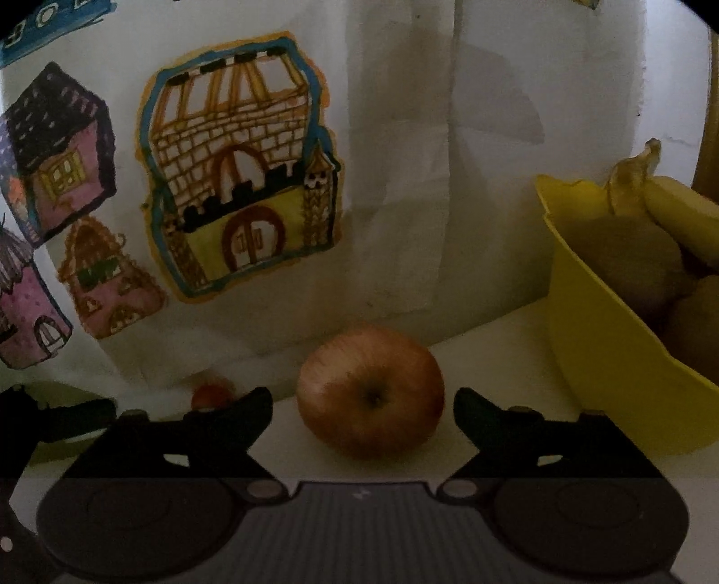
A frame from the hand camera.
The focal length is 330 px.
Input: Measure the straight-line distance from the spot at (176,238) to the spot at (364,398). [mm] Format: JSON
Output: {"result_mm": 101}
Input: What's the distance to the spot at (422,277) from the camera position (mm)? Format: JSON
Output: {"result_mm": 189}
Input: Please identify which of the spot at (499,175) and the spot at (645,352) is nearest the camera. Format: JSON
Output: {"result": "spot at (645,352)"}
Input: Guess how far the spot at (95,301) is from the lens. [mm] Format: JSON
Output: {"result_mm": 113}
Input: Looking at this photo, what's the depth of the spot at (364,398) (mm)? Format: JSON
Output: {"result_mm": 134}
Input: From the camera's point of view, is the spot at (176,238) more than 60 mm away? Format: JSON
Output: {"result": true}
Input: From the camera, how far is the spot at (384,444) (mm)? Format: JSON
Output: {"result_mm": 134}
